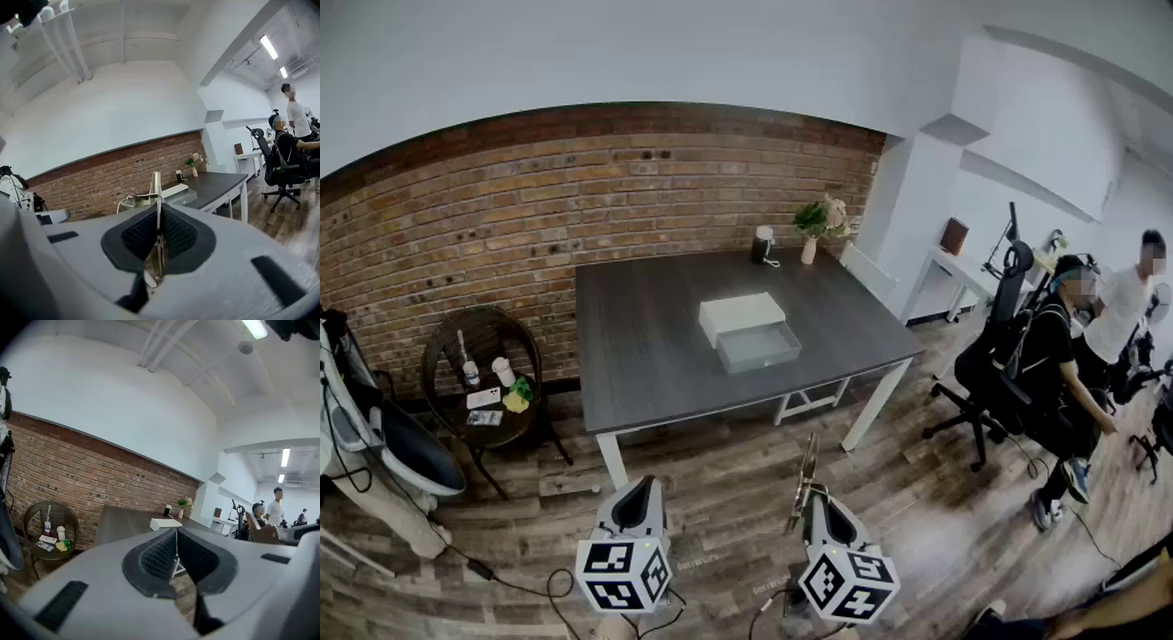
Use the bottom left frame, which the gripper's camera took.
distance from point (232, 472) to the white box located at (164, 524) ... 249 cm.
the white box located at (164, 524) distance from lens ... 75 cm.
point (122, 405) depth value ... 92 cm.
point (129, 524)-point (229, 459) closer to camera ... Point (129, 524).
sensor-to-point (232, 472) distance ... 216 cm.
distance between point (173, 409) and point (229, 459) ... 192 cm.
